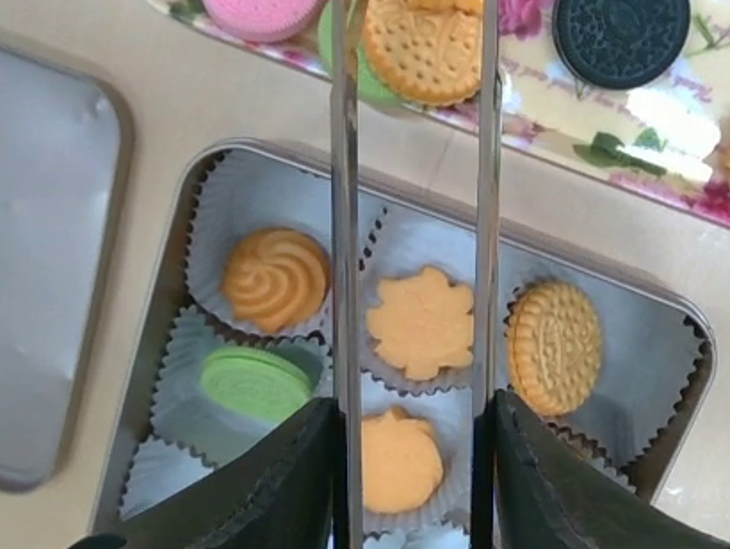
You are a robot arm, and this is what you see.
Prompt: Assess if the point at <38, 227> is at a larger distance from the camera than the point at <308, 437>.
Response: yes

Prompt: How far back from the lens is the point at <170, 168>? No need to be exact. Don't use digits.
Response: twelve inches

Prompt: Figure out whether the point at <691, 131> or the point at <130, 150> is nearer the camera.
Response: the point at <691, 131>

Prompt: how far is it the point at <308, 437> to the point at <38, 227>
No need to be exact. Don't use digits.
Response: nine inches

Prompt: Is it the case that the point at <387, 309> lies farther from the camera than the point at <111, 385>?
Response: no

